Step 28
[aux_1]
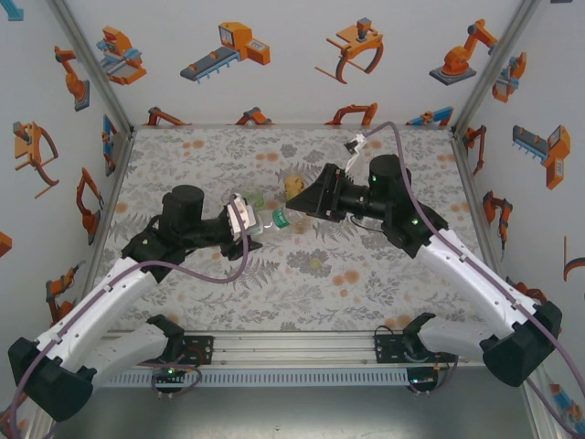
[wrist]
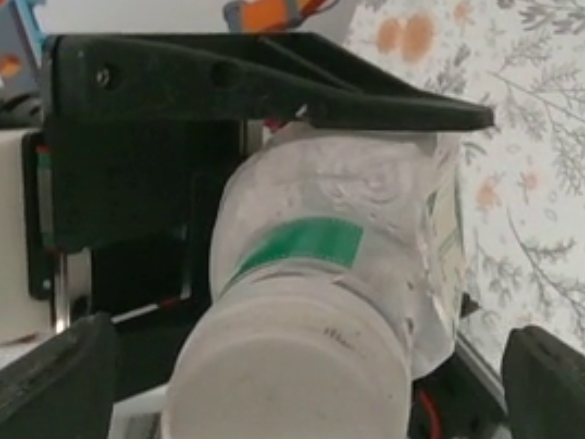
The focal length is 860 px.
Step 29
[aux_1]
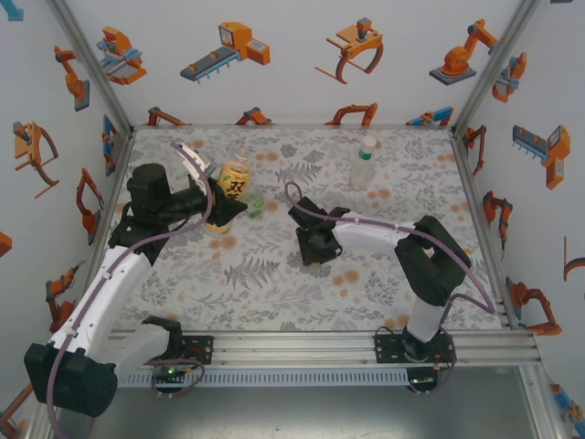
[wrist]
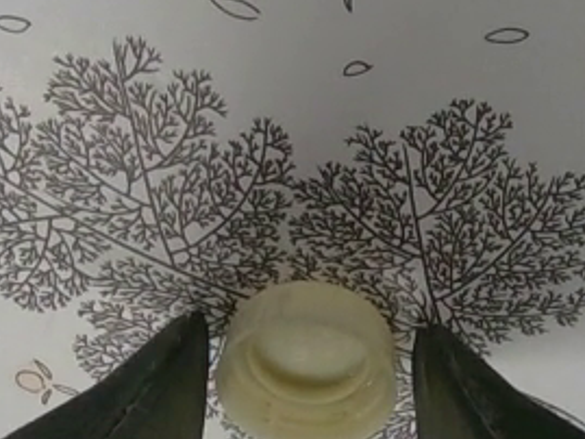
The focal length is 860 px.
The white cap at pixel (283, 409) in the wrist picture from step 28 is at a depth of 135mm.
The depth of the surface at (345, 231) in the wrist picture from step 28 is 177mm.
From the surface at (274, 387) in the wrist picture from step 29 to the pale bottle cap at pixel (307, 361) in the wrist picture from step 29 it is 8mm.
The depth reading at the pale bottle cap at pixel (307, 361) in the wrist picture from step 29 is 145mm.
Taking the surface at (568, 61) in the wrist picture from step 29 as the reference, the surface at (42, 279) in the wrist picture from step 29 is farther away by 32mm.
